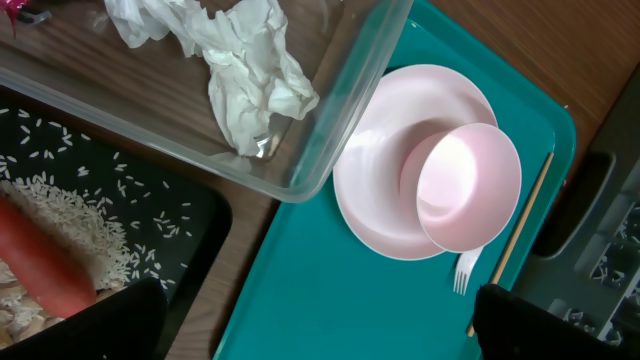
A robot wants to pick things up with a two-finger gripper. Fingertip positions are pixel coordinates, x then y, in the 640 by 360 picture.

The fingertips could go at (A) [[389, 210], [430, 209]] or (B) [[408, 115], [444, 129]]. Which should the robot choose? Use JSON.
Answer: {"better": "A", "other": "off_balance"}

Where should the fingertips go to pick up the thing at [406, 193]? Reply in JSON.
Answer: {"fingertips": [[385, 184], [429, 173]]}

